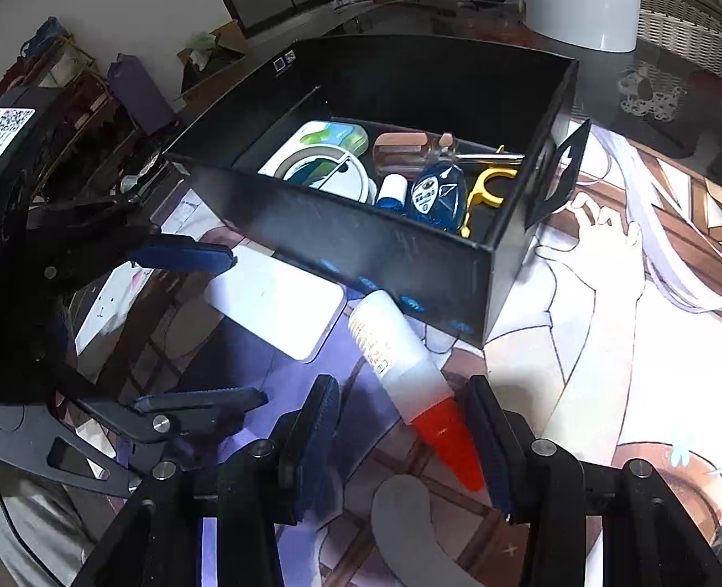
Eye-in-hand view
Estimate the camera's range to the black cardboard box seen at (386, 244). Approximately 9.7 centimeters.
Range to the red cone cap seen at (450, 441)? About 10.6 centimeters.
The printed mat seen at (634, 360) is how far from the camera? Approximately 10.7 centimeters.
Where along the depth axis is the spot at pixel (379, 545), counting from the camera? Depth: 10.8 centimeters.
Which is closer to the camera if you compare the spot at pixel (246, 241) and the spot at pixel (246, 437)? Looks like the spot at pixel (246, 437).
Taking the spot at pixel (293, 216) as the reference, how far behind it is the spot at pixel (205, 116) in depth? About 4.0 centimeters further away.
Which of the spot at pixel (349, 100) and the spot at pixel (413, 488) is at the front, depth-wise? It's the spot at pixel (413, 488).
